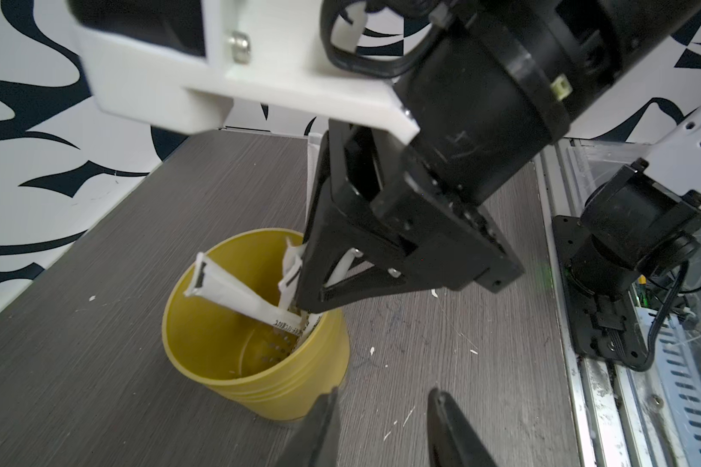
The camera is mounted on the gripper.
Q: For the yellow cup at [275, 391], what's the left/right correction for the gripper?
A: 2.8 in to the left.
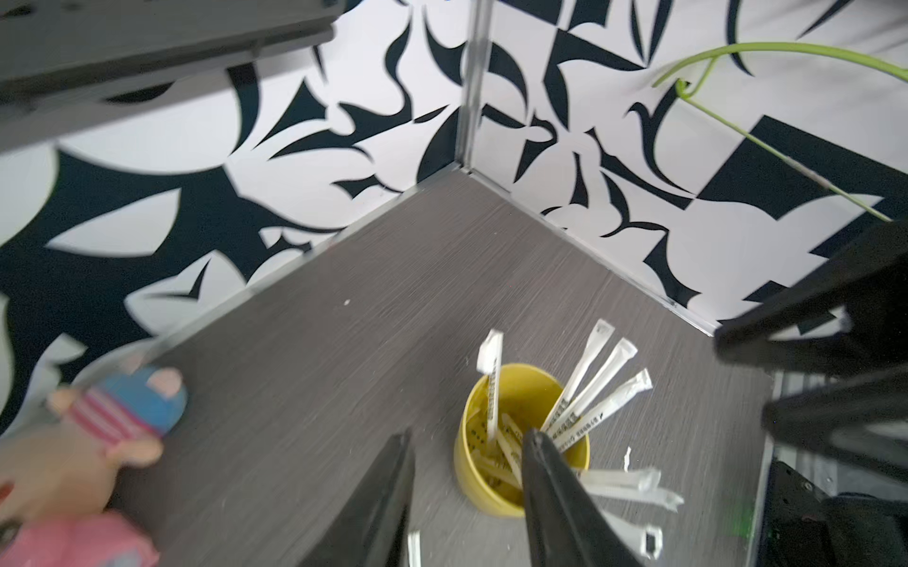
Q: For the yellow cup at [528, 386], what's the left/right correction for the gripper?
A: 2.7 in to the right.
